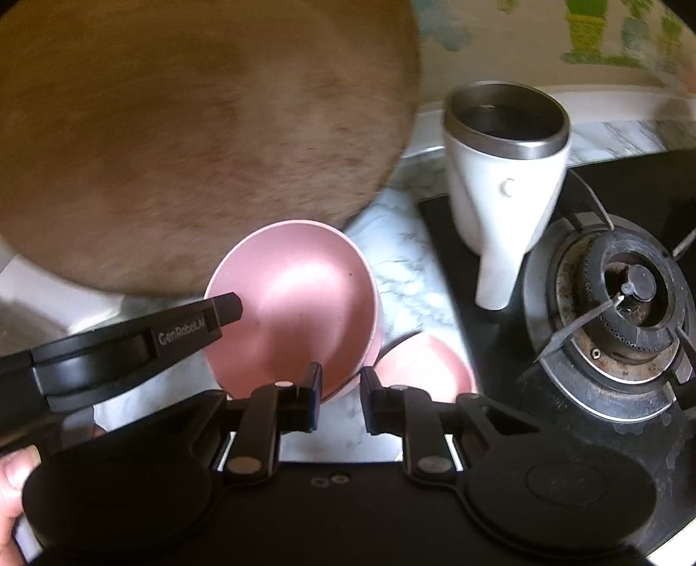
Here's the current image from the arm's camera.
What depth would a depth sensor at the camera report for the spot at (90, 370) in cm? Digits only.
6.2

At what distance from the camera does the spot at (253, 370) appear in cm? Digits only.
18.4

How far apart, point to point, are the spot at (104, 244) and the spot at (346, 160) in cm? Digits only.
22.0

